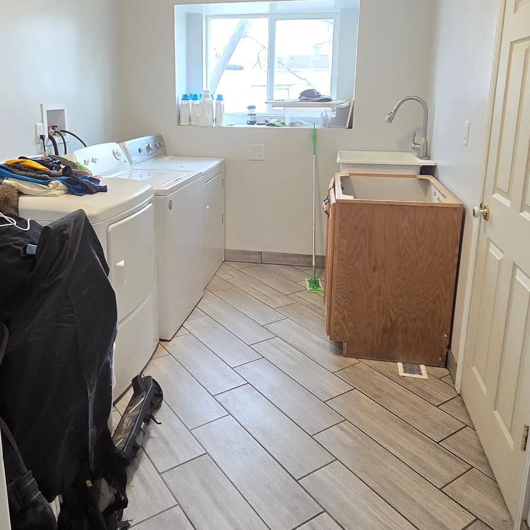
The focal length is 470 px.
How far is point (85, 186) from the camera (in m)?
2.001
